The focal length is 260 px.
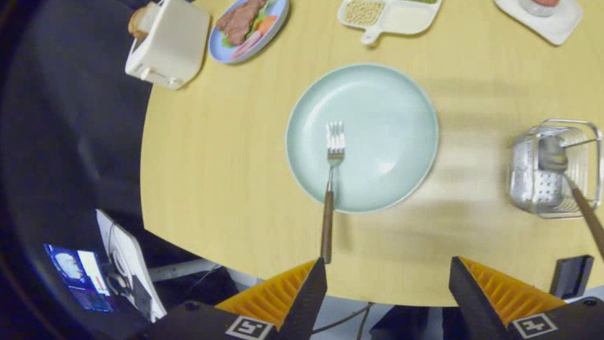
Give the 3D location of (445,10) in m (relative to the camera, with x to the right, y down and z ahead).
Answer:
(0.198, -0.286, 0.285)

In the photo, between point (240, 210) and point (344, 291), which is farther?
point (240, 210)

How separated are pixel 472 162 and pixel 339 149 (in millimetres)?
177

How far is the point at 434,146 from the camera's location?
274mm

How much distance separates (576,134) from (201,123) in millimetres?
648

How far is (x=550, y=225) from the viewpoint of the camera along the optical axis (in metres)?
0.205

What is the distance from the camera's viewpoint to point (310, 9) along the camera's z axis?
1.334 feet

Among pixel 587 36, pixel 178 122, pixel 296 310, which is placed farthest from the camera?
pixel 178 122

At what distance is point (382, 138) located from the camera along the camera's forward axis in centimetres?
32.5

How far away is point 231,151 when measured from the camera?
0.465 meters

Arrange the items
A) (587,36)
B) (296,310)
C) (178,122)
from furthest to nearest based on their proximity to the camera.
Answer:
(178,122) > (587,36) > (296,310)

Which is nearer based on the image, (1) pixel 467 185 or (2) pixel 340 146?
(1) pixel 467 185

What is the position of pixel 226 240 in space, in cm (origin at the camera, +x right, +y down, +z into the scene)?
(-15.5, 15.3, 47.2)

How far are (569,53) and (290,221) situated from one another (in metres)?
0.528

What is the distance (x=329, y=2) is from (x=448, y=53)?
10.24 inches

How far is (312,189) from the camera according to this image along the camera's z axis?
35.7 centimetres

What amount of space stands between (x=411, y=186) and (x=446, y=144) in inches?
3.01

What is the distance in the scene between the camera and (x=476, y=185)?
0.263 m

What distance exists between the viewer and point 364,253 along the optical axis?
1.104 feet

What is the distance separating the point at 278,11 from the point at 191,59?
0.730ft

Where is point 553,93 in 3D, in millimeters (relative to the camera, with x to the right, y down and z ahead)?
(316, -114, 205)

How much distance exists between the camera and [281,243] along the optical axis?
16.04 inches

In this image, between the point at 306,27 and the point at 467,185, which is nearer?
the point at 467,185
